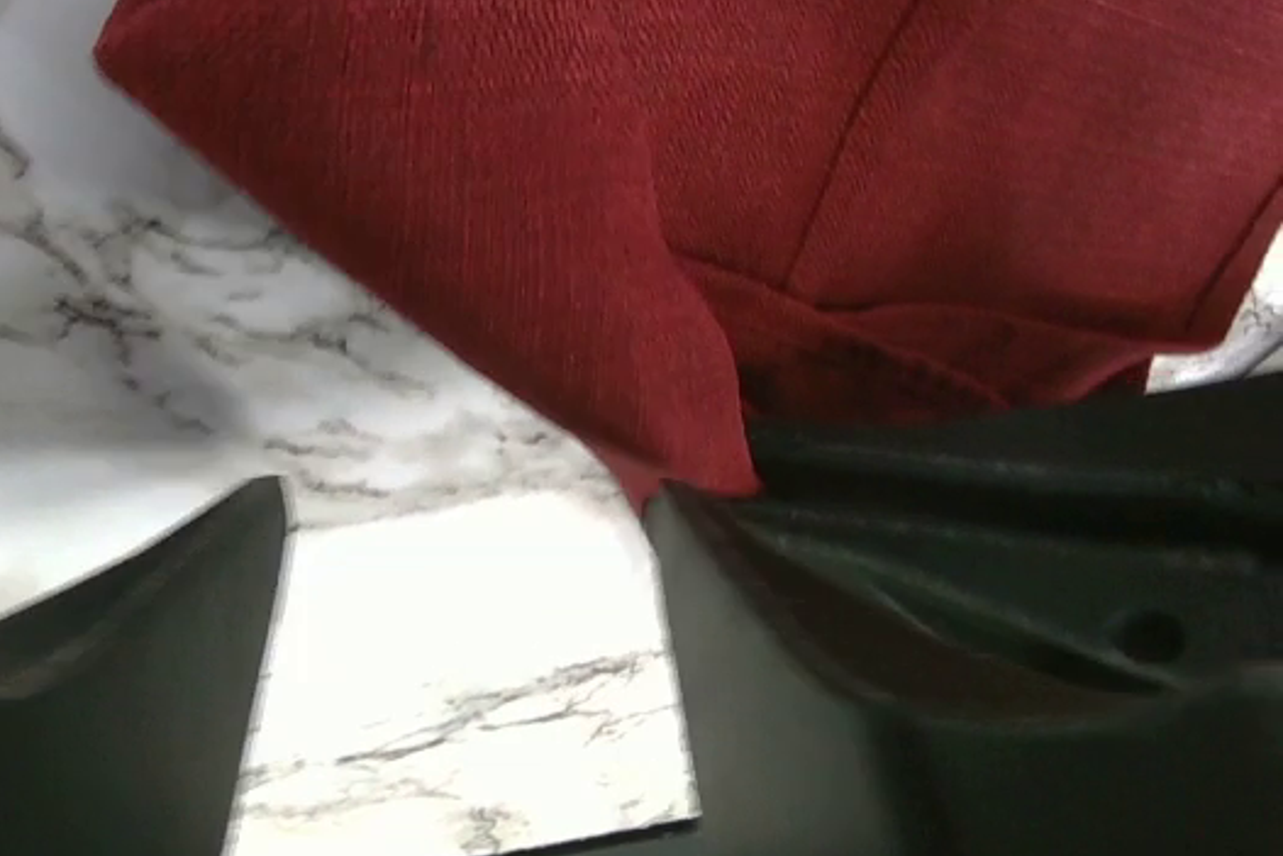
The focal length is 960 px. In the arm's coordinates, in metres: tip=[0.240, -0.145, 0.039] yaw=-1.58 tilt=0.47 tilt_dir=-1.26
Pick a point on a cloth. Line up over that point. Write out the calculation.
Cloth: at (840, 103)
Spot straight below the gripper: (404, 397)
Gap right in the image ≈ 0.078 m
Gap up in the image ≈ 0.042 m
Image right, in the arm's axes = (cos(yaw), sin(yaw)) = (cos(-1.58), sin(-1.58)) = (-0.009, -1.000)
Image up, in the arm's axes = (-sin(yaw), cos(yaw)) = (1.000, -0.009)
Move = gap right · image right + gap up · image up = 0.078 · (-0.009, -1.000) + 0.042 · (1.000, -0.009) = (0.041, -0.078) m
Goal = tip + move = (0.240, -0.145) + (0.041, -0.078) = (0.281, -0.223) m
Distance to move = √(0.041² + (-0.078)²) = 0.088 m
Lined up already (within 0.02 m)? 0.088 ≥ 0.02, so no
